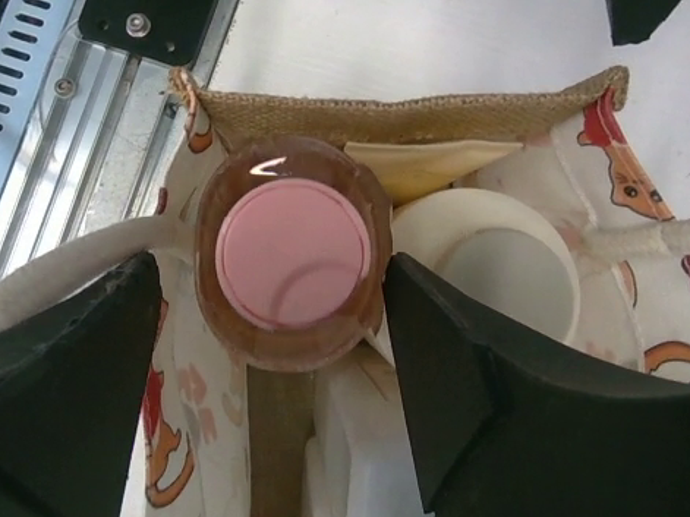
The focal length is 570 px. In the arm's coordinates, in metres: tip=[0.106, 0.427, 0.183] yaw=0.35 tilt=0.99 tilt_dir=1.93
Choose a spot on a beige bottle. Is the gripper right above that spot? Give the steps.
Beige bottle: at (488, 267)
Going straight down, the gripper lands at: (272, 264)
Gap right in the picture ≈ 0.060 m
Gap up in the picture ≈ -0.001 m
Picture right, in the arm's axes = (cos(yaw), sin(yaw)) = (cos(0.35), sin(0.35)) = (0.939, 0.343)
Picture up, in the arm's axes = (-sin(yaw), cos(yaw)) = (-0.343, 0.939)
Move = gap right × picture right + gap up × picture up = 0.060 × (0.939, 0.343) + (-0.001) × (-0.343, 0.939) = (0.057, 0.020) m
Goal = tip + move = (0.106, 0.427) + (0.057, 0.020) = (0.163, 0.447) m
Distance to move = √(0.057² + 0.020²) = 0.060 m
Lined up (within 0.02 m)? 0.060 ≥ 0.02, so no
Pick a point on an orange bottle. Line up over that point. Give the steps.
Orange bottle: at (290, 255)
Going straight down, the gripper lands at: (272, 264)
Gap right in the picture ≈ 0.005 m
Gap up in the picture ≈ 0.001 m
Picture right, in the arm's axes = (cos(yaw), sin(yaw)) = (cos(0.35), sin(0.35)) = (0.939, 0.343)
Picture up, in the arm's axes = (-sin(yaw), cos(yaw)) = (-0.343, 0.939)
Move = gap right × picture right + gap up × picture up = 0.005 × (0.939, 0.343) + 0.001 × (-0.343, 0.939) = (0.004, 0.003) m
Goal = tip + move = (0.106, 0.427) + (0.004, 0.003) = (0.110, 0.430) m
Distance to move = √(0.004² + 0.003²) = 0.005 m
Lined up to begin with (within 0.02 m)? 0.005 < 0.02, so yes
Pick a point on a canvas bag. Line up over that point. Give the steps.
Canvas bag: at (393, 116)
Going straight down, the gripper lands at: (272, 264)
Gap right in the picture ≈ 0.035 m
Gap up in the picture ≈ 0.044 m
Picture right, in the arm's axes = (cos(yaw), sin(yaw)) = (cos(0.35), sin(0.35)) = (0.939, 0.343)
Picture up, in the arm's axes = (-sin(yaw), cos(yaw)) = (-0.343, 0.939)
Move = gap right × picture right + gap up × picture up = 0.035 × (0.939, 0.343) + 0.044 × (-0.343, 0.939) = (0.018, 0.053) m
Goal = tip + move = (0.106, 0.427) + (0.018, 0.053) = (0.124, 0.480) m
Distance to move = √(0.018² + 0.053²) = 0.056 m
Lined up to begin with (within 0.02 m)? 0.056 ≥ 0.02, so no
